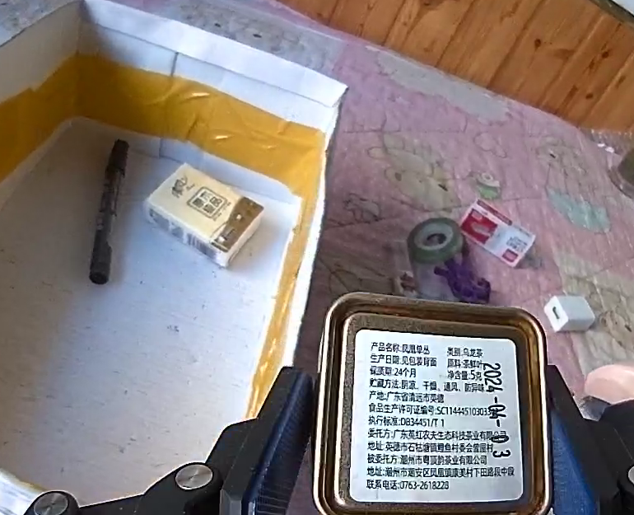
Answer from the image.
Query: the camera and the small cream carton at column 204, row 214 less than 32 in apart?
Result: Yes.
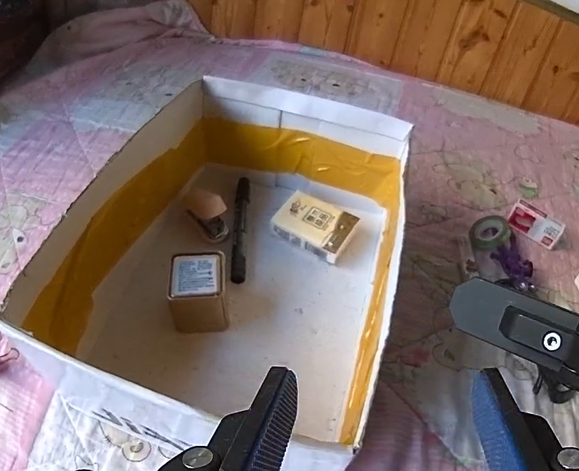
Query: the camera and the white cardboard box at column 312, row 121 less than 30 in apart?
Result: Yes.
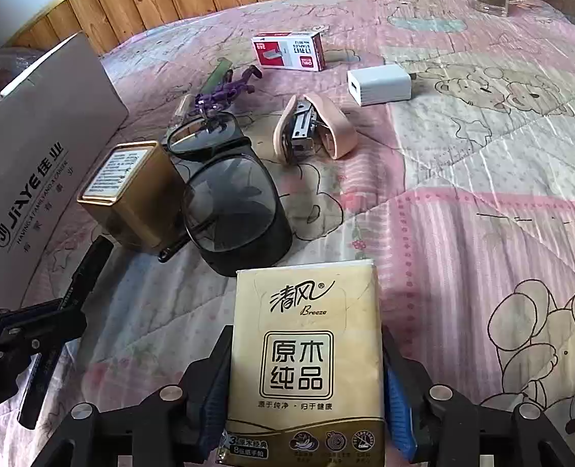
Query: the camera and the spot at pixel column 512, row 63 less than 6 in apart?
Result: No.
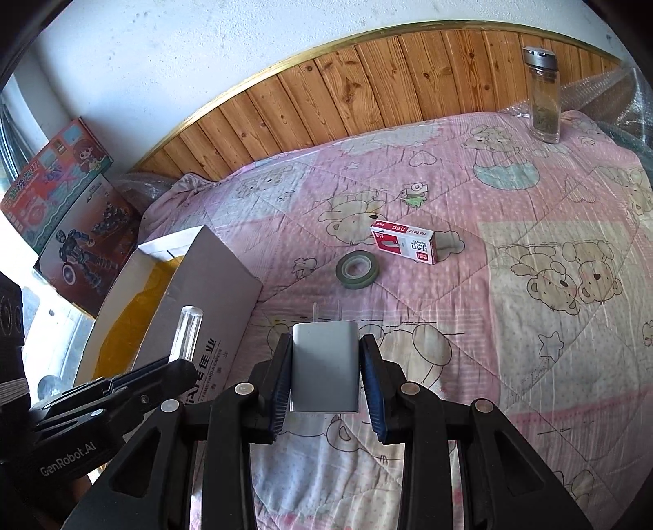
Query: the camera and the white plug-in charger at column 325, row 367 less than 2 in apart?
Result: No.
